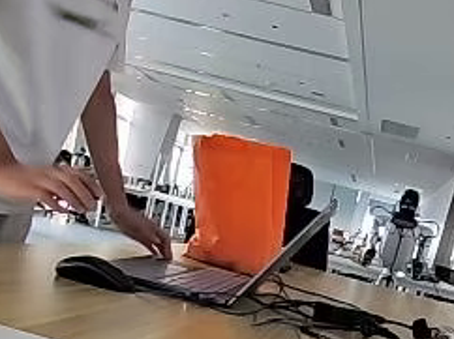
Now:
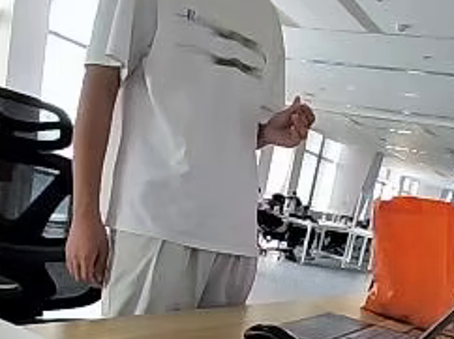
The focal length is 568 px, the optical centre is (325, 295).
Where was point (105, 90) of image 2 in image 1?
moved
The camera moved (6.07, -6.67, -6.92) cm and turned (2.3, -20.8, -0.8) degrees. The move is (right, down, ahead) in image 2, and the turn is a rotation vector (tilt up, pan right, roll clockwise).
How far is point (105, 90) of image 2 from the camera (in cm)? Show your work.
Same point in image 1: it moved, so can't triangulate
Depth by eye ≈ 96.3 cm
